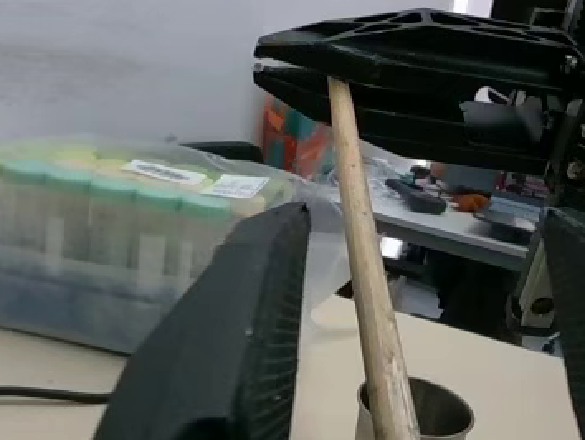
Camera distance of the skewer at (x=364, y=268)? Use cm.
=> About 9.8 cm.
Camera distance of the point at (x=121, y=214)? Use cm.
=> About 51.0 cm.
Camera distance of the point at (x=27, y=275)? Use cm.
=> About 53.7 cm.
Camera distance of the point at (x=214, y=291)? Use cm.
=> About 7.4 cm.
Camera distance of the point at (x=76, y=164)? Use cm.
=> About 56.5 cm.
